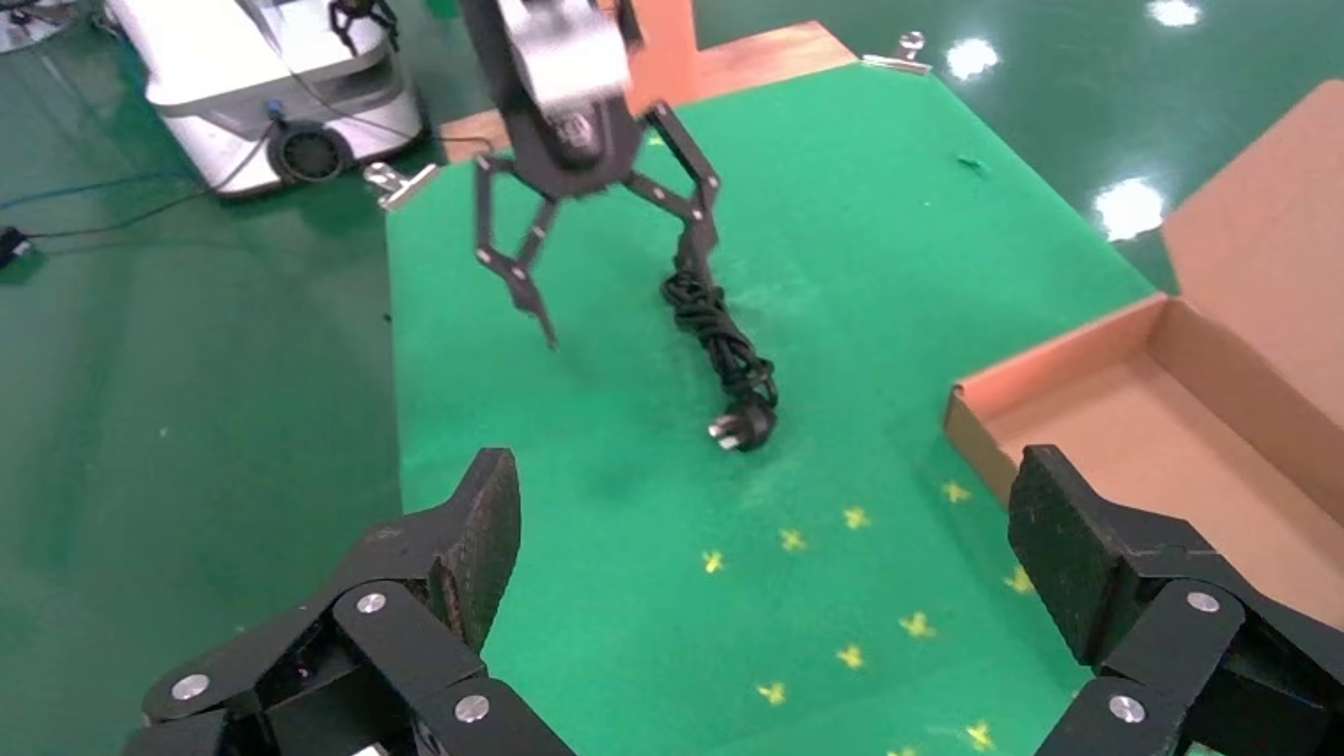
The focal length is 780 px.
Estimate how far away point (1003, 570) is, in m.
0.462
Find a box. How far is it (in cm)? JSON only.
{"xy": [1249, 406], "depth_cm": 49.6}
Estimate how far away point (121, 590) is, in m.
1.227
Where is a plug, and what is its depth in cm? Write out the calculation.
Position in the image: (744, 425)
Endpoints: (723, 448), (769, 402)
Apparent span = √((769 - 723)² + (448 - 402)²) = 65 px
Physical span ≈ 4.5 cm
Distance = focal length × physical span / apparent span = 780 × 4.5 / 65 = 54.0 cm
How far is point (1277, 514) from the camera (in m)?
0.476
